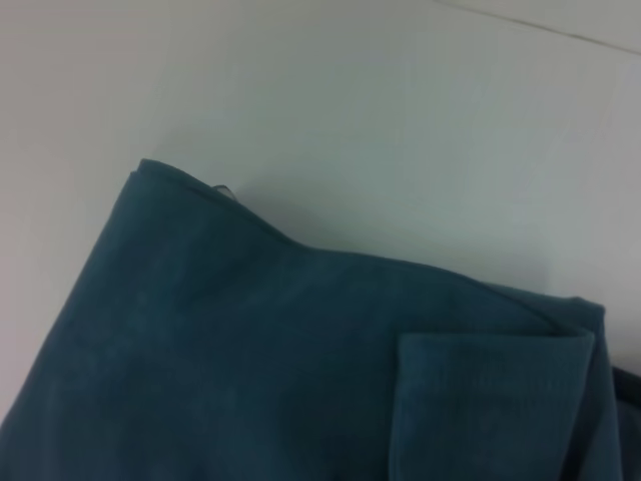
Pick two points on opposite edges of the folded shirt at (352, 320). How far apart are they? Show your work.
Physical size ≈ 20.0 cm
Edges: (56, 320), (603, 320)
Size in pixels = 603 − 56 = 547 px
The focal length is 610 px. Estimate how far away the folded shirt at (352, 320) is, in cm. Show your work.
Depth = focal length × physical size ÷ size in pixels = 610 × 20.0 ÷ 547 = 22.3 cm
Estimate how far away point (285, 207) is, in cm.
30.9
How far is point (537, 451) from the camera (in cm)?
18.3
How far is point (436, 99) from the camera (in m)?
0.319
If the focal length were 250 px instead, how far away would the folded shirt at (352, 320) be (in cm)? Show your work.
Depth = focal length × physical size ÷ size in pixels = 250 × 20.0 ÷ 547 = 9.1 cm
